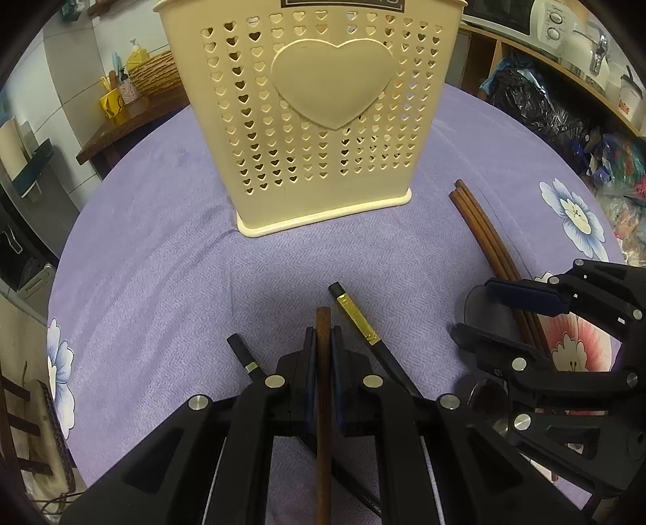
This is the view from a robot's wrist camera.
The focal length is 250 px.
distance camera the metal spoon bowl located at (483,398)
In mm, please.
approx. 89 mm
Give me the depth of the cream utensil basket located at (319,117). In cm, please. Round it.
approx. 10 cm
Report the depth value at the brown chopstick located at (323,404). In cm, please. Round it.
approx. 10 cm
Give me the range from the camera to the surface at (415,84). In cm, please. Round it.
approx. 9 cm
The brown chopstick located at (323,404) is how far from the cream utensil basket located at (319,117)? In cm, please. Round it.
approx. 14 cm
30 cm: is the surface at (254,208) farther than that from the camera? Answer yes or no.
no
